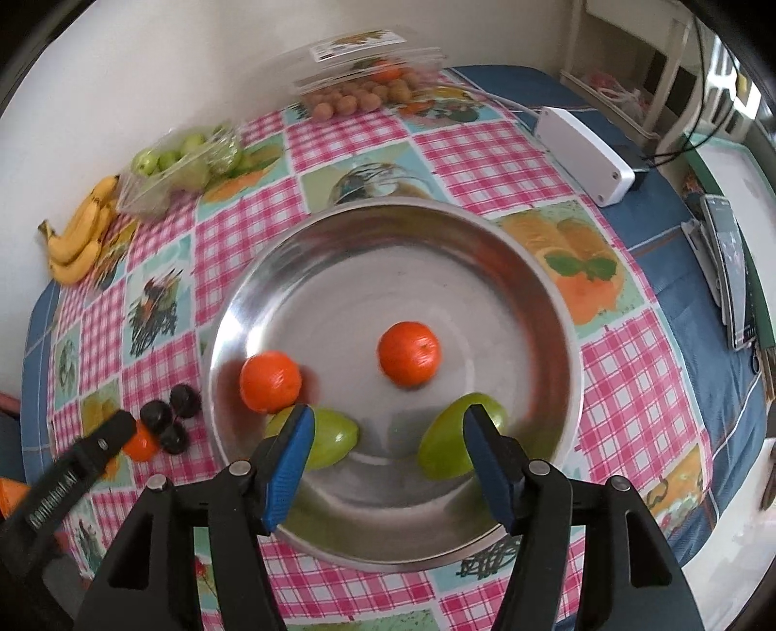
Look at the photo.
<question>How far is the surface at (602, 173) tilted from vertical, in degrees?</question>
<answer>7 degrees</answer>
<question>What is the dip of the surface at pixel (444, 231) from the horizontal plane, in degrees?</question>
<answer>60 degrees</answer>
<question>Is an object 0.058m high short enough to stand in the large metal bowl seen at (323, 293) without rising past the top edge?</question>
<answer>no</answer>
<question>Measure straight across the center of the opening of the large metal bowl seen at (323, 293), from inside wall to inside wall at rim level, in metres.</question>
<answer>0.217m</answer>
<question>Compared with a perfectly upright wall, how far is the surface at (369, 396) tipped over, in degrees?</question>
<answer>89 degrees</answer>
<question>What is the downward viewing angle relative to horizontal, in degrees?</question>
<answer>67 degrees</answer>
